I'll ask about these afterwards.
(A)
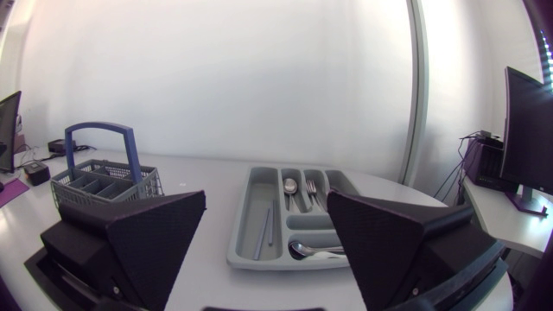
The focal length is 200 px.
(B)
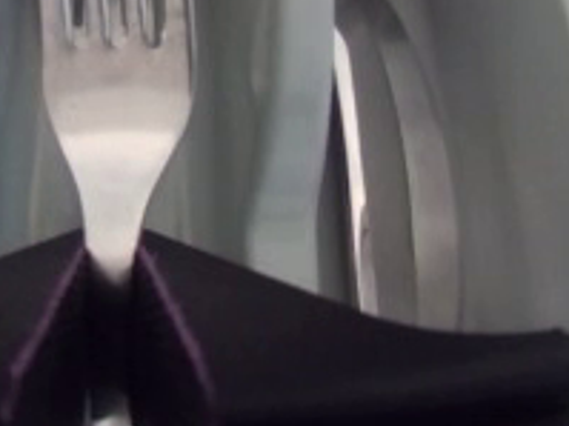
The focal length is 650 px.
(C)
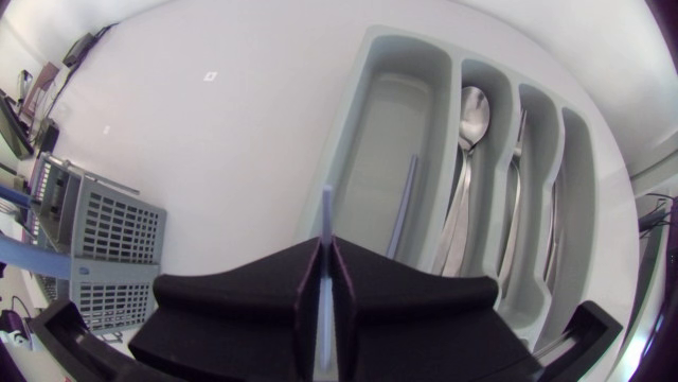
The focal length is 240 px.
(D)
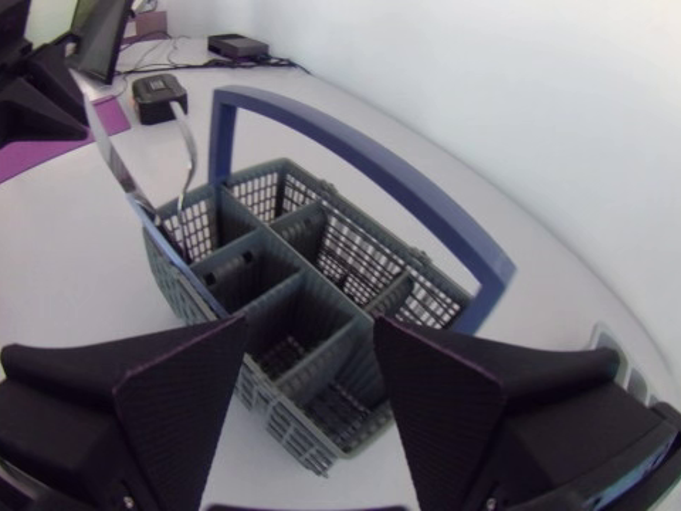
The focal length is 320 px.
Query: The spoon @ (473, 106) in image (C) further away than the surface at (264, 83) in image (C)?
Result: Nope.
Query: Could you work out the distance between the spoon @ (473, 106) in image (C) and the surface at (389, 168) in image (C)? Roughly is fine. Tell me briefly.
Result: Straight line: 11 centimeters.
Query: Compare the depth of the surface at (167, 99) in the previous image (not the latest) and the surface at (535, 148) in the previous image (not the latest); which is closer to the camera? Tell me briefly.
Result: The nearer one is the surface at (535, 148) in the previous image (not the latest).
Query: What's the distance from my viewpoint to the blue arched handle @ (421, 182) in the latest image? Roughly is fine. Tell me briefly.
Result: The camera is 13 centimeters from the blue arched handle @ (421, 182) in the latest image.
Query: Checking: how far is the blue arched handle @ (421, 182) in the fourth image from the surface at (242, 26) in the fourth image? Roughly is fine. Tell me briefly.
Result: They're about 128 centimeters apart.
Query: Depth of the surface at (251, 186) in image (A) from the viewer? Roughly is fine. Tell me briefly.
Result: About 53 centimeters.
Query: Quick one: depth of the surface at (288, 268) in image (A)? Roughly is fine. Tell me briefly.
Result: It's about 24 centimeters away.
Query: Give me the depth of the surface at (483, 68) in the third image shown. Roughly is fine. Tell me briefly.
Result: I'd estimate 18 centimeters.
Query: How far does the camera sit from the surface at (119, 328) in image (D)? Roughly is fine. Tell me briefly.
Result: Roughly 26 centimeters.
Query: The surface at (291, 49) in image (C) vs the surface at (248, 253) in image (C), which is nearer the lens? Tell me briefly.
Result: That would be the surface at (248, 253) in image (C).
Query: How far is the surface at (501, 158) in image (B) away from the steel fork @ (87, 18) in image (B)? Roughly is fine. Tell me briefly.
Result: About 10 centimeters, straight-line.
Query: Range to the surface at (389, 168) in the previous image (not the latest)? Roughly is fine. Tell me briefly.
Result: Its depth is about 21 centimeters.
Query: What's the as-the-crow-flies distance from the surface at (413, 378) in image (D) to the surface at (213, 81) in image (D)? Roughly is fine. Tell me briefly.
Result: My estimate is 86 centimeters.
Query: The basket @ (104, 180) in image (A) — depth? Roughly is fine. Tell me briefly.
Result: It's about 26 centimeters away.
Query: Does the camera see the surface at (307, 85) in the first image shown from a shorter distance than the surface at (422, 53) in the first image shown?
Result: Nope.
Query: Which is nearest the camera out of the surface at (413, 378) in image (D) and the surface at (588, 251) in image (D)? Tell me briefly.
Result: It looks like the surface at (413, 378) in image (D) is nearer.
